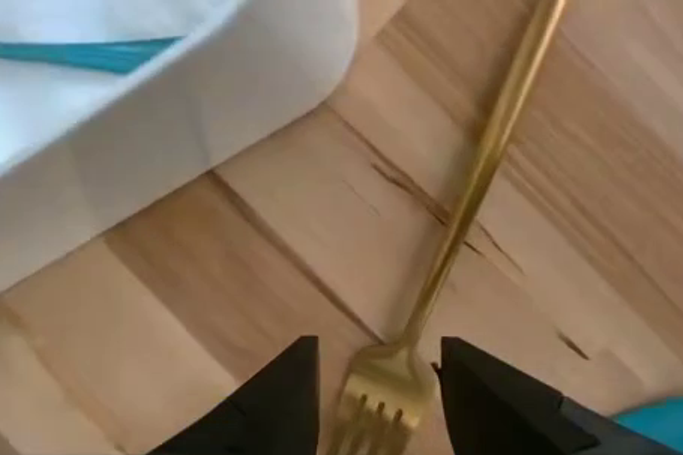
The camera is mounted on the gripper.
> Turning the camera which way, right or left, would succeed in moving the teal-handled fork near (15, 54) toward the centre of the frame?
left
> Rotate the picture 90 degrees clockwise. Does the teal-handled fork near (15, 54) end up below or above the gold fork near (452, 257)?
above
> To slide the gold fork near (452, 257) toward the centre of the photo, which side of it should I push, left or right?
right
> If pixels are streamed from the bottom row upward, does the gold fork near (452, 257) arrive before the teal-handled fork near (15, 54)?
yes
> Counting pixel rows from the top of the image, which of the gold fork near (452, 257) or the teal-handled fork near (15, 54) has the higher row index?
the gold fork
